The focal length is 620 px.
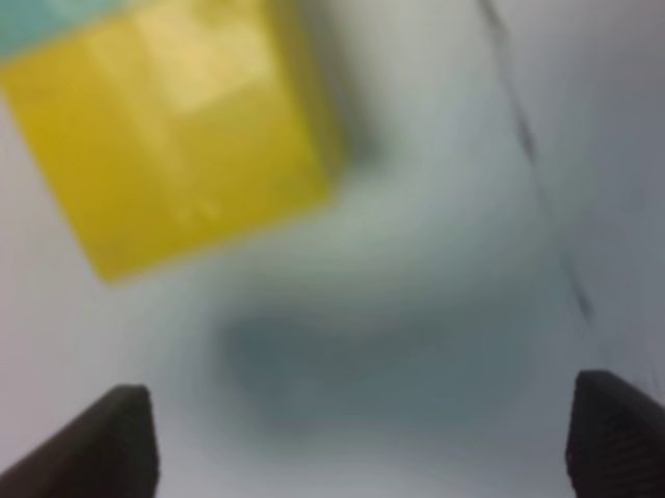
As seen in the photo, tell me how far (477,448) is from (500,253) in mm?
52

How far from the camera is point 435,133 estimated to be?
13.2 cm

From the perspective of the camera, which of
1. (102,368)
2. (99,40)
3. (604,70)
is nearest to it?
(99,40)

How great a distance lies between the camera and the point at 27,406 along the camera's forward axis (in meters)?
0.16

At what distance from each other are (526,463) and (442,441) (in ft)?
0.07

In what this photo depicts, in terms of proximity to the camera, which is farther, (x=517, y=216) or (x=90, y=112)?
(x=517, y=216)

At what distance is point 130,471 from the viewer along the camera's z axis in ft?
0.35

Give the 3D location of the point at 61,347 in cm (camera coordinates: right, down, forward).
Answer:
(-6.4, 2.2, 15.1)

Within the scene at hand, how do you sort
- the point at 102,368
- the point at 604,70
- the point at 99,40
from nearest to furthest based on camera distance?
1. the point at 99,40
2. the point at 604,70
3. the point at 102,368

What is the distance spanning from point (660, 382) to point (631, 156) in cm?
5.6

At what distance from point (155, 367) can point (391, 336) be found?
5.8cm

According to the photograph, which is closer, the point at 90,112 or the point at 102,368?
the point at 90,112

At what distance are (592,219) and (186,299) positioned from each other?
93 mm

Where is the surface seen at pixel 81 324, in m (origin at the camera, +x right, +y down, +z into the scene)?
(-0.059, 0.017, 0.149)

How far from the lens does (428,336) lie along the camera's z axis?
0.15m

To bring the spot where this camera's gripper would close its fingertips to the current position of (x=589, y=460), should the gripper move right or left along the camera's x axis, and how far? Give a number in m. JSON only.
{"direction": "right", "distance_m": 0.041}

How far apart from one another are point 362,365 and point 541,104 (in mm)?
71

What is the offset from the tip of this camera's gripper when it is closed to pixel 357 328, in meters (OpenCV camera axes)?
(0.002, -0.013, 0.028)

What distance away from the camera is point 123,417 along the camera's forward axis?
0.10 m

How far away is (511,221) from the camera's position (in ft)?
0.45

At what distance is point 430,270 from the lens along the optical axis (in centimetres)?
14.2

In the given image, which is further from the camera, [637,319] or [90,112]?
[637,319]

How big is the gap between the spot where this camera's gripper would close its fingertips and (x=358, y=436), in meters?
0.04

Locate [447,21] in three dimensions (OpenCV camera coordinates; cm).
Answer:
(2.3, -4.6, 12.5)

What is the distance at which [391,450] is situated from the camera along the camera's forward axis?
0.16 metres

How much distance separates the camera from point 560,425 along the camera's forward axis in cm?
15.5

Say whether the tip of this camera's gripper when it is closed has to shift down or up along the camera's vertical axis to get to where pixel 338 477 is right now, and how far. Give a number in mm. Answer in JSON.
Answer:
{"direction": "down", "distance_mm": 27}
